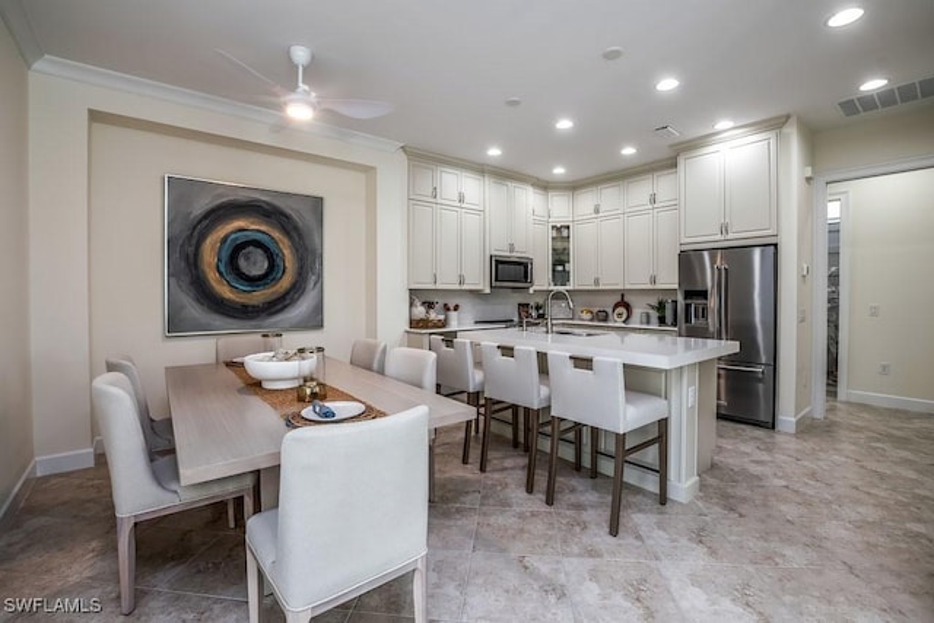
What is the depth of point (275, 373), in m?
2.100
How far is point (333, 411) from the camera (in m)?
1.703
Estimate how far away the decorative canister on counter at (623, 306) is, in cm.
564.1
